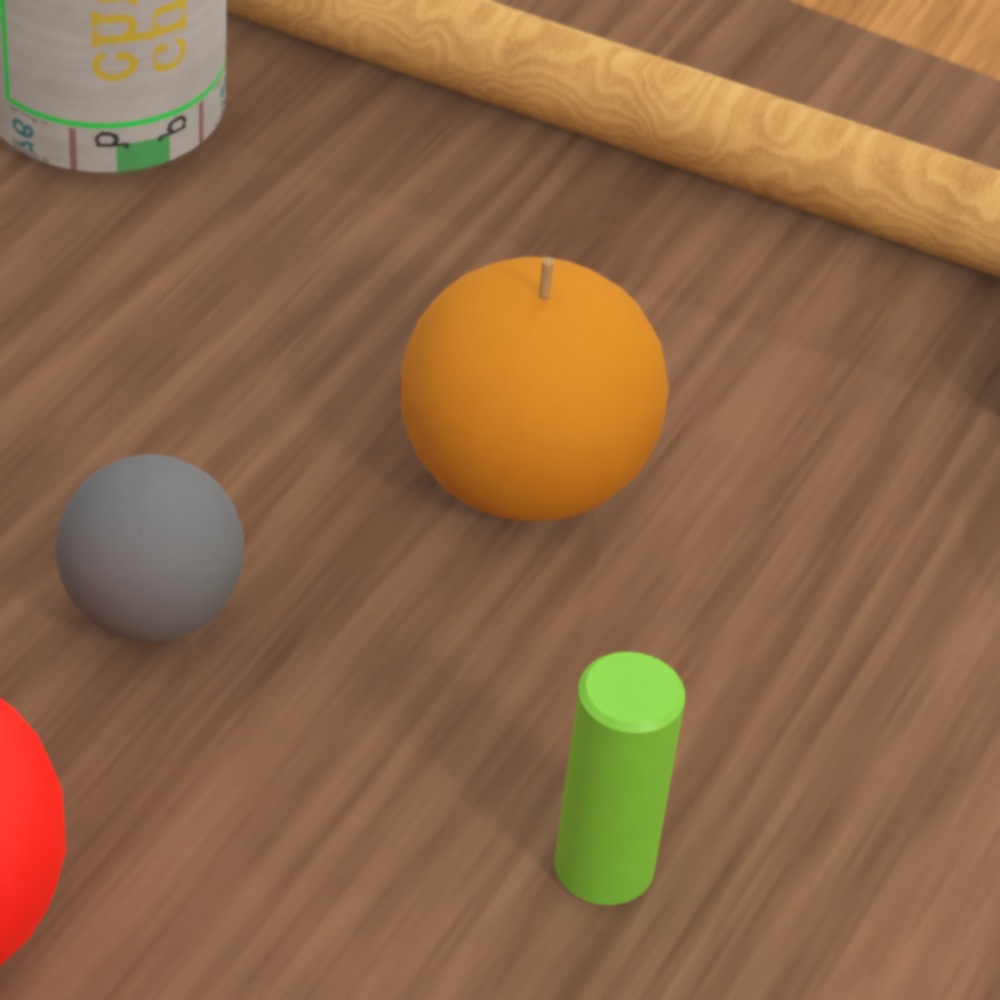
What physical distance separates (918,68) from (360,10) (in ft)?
0.505

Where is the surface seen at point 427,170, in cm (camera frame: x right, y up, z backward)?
(-1.9, 8.4, -75.6)

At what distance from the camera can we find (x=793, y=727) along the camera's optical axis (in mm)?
632

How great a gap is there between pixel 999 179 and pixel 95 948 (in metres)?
0.302

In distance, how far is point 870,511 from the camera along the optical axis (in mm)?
680

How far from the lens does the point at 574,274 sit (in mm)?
649

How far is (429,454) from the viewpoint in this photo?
2.126ft

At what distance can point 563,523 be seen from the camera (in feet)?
2.199

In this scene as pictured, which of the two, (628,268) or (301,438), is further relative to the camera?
(628,268)

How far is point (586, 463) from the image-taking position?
0.638 metres

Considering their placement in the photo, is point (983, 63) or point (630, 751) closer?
point (630, 751)

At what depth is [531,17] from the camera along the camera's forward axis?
0.764m

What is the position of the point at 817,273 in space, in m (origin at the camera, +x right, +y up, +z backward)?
(0.079, 0.057, -0.738)

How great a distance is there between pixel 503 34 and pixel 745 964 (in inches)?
10.88

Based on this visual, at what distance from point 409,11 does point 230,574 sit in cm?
20.5

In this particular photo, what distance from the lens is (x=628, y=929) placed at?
0.591 metres

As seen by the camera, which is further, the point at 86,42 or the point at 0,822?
the point at 86,42
